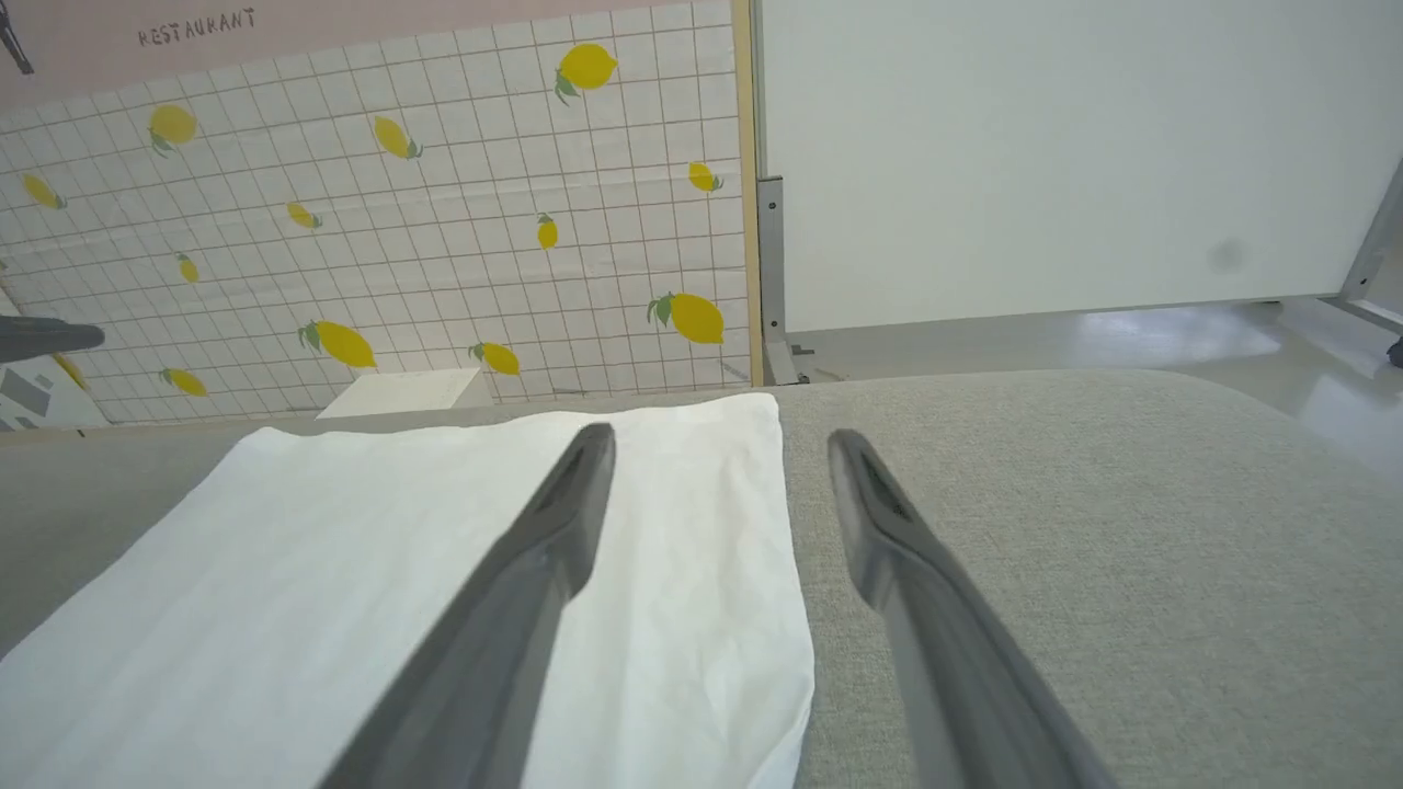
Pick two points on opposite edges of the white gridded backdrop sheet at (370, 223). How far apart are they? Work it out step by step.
Physical span ≈ 49.4 cm
Endpoints: (358, 44), (381, 372)
Span in pixels = √((381 - 358)² + (372 - 44)²) = 329 px
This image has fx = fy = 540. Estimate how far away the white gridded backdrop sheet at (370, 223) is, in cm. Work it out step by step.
Distance from the camera = focal length × physical span / span in pixels = 540 × 49.4 / 329 = 81.1 cm
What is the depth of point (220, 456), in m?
0.352
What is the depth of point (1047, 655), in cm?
18.0
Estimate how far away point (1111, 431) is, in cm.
29.1
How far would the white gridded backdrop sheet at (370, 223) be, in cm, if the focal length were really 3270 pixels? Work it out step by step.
Distance from the camera = focal length × physical span / span in pixels = 3270 × 49.4 / 329 = 491.0 cm
